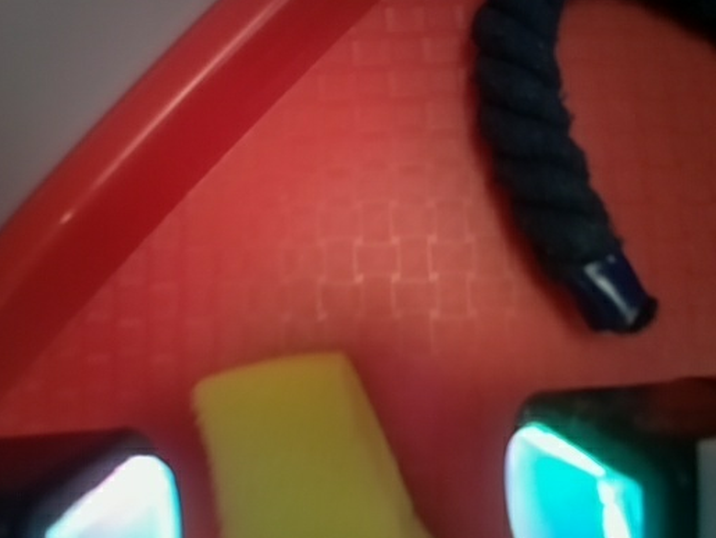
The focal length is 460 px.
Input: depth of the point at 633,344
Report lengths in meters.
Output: 0.099 m
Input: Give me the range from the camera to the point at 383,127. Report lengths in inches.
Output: 4.1 in
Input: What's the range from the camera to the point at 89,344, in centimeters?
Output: 9.9 cm
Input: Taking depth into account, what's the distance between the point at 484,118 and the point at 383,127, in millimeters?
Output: 22 mm
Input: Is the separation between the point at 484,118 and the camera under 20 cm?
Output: yes
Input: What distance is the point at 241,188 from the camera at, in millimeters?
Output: 104 mm
